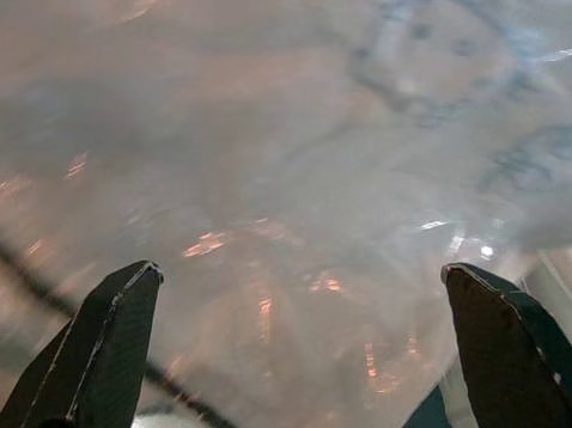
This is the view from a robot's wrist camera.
What's the z-distance of point (558, 373) from the camera?
2.9 inches
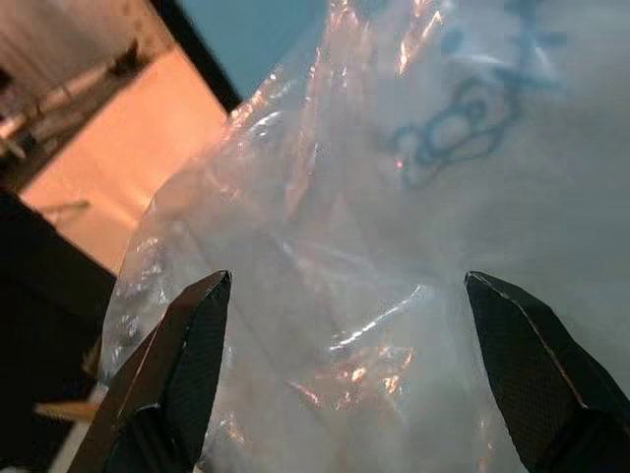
What's the z-distance of point (220, 71) from the camera?
13.1 inches
